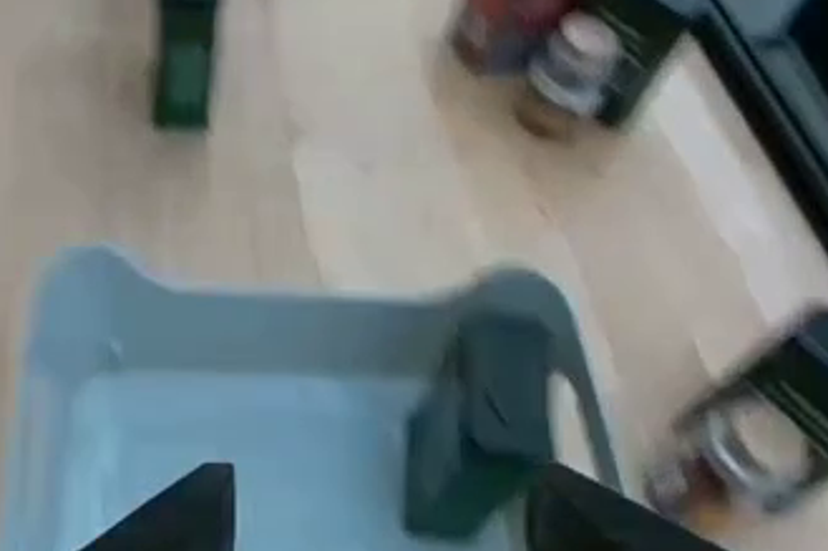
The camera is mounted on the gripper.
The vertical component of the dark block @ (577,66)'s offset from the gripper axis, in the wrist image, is 4.5 cm up.
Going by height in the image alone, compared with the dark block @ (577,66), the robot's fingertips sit lower.
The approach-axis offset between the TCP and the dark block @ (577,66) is 36.6 cm.
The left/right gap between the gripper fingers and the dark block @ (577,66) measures 13.6 cm right.
